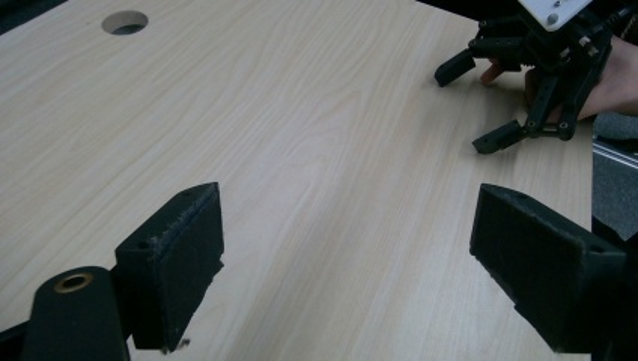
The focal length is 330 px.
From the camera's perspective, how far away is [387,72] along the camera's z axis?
0.365 meters

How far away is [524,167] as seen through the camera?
306 mm

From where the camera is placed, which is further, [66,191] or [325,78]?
[325,78]

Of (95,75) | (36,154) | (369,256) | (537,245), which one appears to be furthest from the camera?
(95,75)

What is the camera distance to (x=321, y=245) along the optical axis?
24.7 cm

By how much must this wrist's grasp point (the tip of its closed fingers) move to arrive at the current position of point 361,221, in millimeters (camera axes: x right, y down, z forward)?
(25, 25, 148)

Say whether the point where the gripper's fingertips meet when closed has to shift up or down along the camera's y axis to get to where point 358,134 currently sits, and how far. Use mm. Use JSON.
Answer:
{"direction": "up", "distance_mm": 51}

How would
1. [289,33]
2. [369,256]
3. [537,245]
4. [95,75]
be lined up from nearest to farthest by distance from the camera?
[537,245] < [369,256] < [95,75] < [289,33]

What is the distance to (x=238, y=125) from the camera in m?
0.305

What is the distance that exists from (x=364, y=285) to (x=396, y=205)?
0.073 m

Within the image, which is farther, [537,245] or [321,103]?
[321,103]

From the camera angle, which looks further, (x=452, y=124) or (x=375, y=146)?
(x=452, y=124)

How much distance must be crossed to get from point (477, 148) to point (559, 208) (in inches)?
3.37

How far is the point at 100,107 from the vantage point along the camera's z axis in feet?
0.996

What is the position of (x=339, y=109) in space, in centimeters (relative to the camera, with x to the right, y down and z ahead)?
(2.0, -7.2, 32.7)

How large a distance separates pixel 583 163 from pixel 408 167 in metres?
0.177

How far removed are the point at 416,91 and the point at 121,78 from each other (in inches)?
12.00

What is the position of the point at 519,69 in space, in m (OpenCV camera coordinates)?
(0.206, -0.114, 0.332)

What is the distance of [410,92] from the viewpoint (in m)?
0.350

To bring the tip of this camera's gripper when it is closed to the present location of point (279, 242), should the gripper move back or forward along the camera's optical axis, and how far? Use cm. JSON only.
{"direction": "forward", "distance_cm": 13.2}

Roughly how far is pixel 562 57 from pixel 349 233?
227 millimetres

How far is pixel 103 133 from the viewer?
28.7cm

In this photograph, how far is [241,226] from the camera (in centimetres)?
25.0

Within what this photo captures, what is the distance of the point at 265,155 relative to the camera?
0.944 ft

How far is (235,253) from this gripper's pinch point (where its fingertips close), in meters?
0.151

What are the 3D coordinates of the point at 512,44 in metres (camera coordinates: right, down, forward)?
(0.179, -0.126, 0.300)

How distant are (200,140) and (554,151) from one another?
0.340 meters
